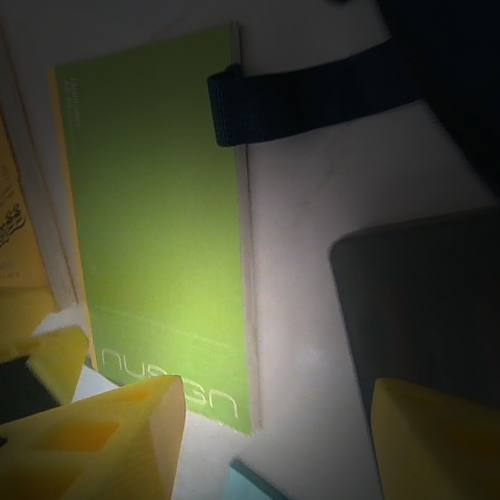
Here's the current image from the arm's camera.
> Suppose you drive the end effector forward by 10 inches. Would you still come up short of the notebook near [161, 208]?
no
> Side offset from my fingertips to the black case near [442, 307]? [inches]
right by 2.3 inches
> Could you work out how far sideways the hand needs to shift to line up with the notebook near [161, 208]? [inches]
left by 2.7 inches
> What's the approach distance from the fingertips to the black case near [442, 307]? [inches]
roughly 2.0 inches
